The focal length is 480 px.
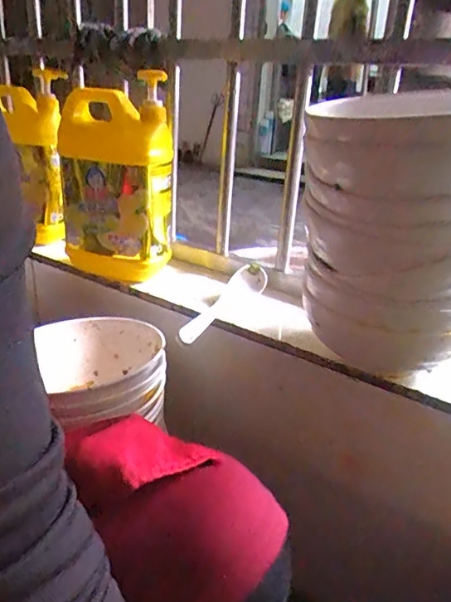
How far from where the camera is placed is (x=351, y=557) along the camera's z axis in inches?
20.99

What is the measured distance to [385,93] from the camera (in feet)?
1.678

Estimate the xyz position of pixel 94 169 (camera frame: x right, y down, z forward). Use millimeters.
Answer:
(-166, -167, 604)

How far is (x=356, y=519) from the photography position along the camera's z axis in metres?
0.527

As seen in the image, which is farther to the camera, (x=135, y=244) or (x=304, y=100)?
(x=135, y=244)

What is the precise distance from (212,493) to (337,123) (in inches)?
11.22

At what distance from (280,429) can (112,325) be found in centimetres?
24.3

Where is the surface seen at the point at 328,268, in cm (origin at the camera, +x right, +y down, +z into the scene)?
(9.4, -3.0, 43.3)

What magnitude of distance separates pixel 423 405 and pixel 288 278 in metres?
0.248

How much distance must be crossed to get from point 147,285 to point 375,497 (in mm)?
424

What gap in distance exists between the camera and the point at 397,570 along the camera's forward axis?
0.507m

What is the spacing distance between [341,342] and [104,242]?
33.7 centimetres

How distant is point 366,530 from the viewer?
51.9 centimetres

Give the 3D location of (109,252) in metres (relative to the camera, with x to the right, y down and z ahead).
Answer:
(-0.152, -0.064, 0.625)

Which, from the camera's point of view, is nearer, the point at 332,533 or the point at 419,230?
the point at 419,230

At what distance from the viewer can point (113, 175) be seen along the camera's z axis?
594 mm

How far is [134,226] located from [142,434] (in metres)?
0.370

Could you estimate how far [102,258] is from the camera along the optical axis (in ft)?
2.082

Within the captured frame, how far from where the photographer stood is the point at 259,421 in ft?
1.905

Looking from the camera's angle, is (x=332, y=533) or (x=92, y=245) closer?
(x=332, y=533)

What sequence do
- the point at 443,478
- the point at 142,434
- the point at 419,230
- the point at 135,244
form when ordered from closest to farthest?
the point at 142,434 < the point at 419,230 < the point at 443,478 < the point at 135,244

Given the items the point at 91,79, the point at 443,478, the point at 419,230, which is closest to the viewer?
the point at 419,230

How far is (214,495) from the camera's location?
0.281 m
